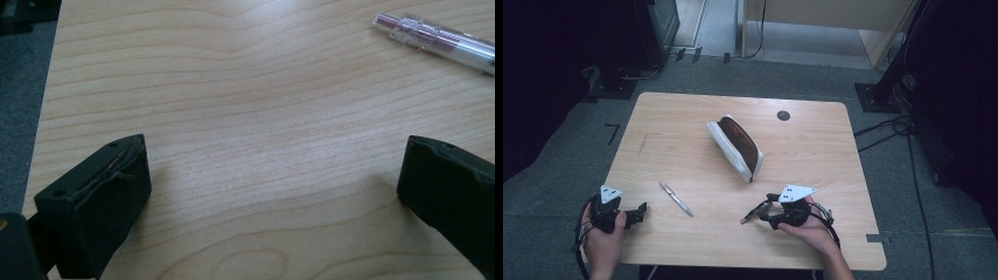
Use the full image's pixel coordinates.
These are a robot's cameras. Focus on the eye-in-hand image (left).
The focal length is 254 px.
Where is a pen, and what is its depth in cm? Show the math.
Position in the image: (438, 40)
Edges: (432, 52), (442, 25)
Size in pixels = √((442 − 432)² + (52 − 25)²) = 29 px
True size ≈ 1.3 cm
Depth = focal length × true size / size in pixels = 254 × 1.3 / 29 = 11.4 cm
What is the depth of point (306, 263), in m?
0.088
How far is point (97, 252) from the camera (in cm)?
6.0
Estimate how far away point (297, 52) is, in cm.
12.4
